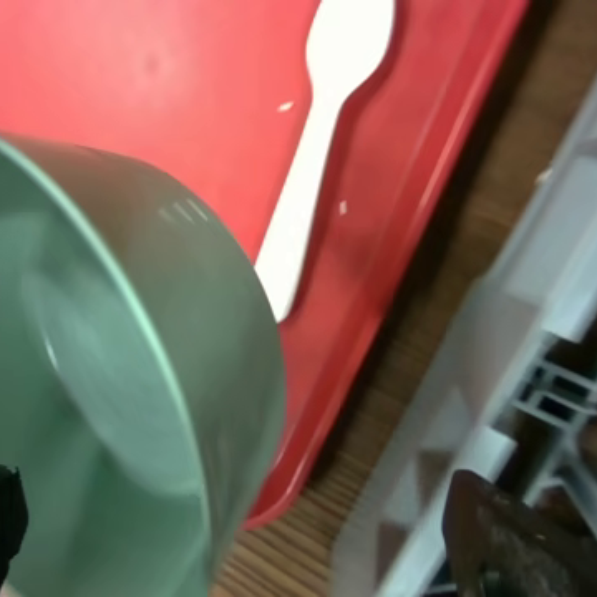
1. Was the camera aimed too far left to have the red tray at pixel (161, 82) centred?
no
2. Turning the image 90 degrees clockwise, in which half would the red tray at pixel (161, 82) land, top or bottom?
top
